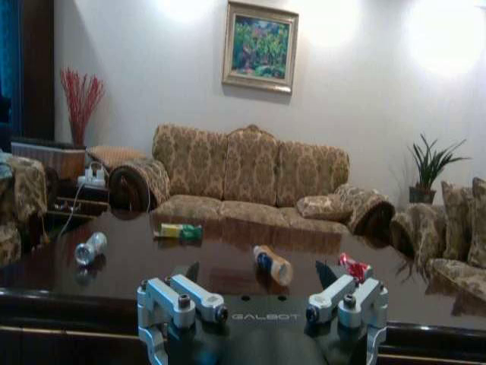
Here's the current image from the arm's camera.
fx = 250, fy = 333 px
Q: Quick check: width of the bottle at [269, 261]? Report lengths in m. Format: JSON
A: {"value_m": 0.073}
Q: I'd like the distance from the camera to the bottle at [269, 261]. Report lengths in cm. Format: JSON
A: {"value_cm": 92.2}
